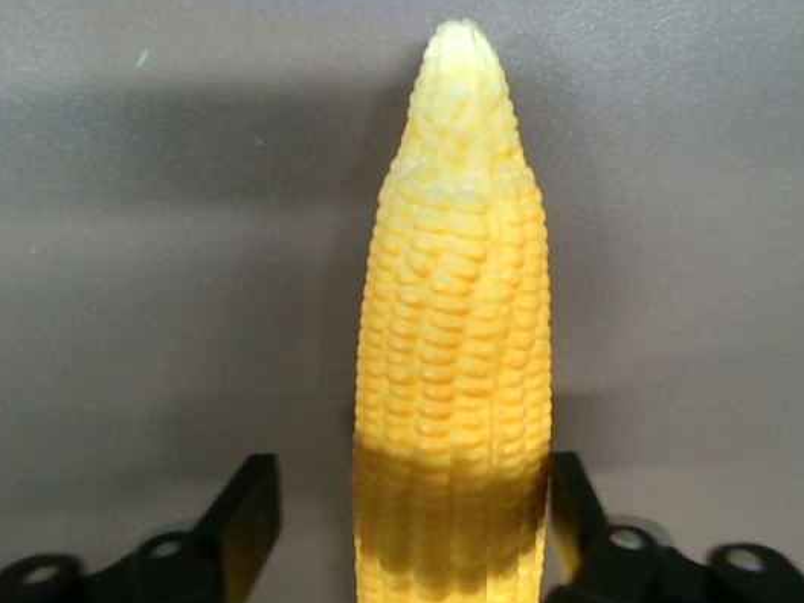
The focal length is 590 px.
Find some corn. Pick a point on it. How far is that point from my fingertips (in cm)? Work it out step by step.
Where the fingertips would meet: at (415, 471), depth: about 16.4 cm
Corn: at (455, 351), depth: about 12.1 cm
Forward = object depth - fingertip depth = 12.1 - 16.4 = -4.3 cm
Right of the fingertips: about 1.1 cm
Down from the fingertips: about -4.0 cm
Straight-line distance = sqrt(forward^2 + right^2 + down^2) = sqrt((-4.3)^2 + 1.1^2 + (-4.0)^2) = 6.0 cm
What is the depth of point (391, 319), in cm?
12.4
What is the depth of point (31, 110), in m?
0.144
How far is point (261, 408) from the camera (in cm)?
16.7
